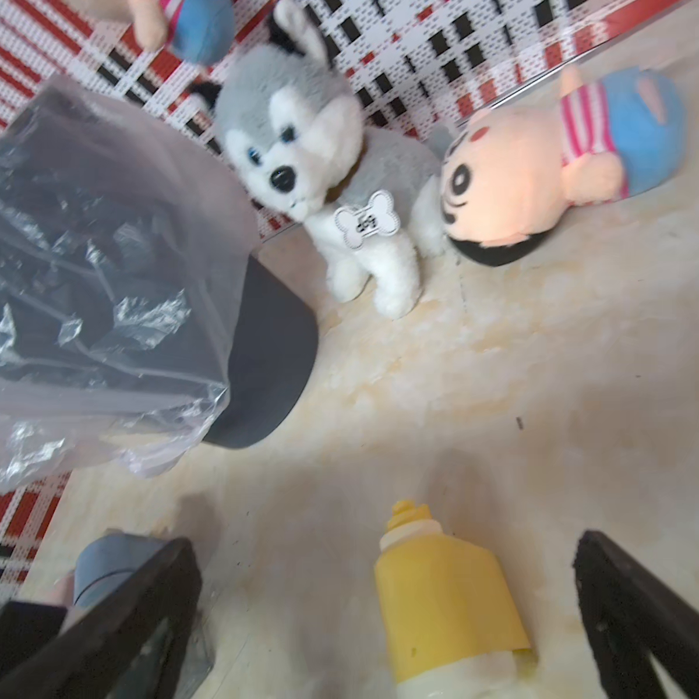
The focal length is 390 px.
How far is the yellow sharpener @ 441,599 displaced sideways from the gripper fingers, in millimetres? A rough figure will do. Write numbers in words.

twenty-seven millimetres to the right

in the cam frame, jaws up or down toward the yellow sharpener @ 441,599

down

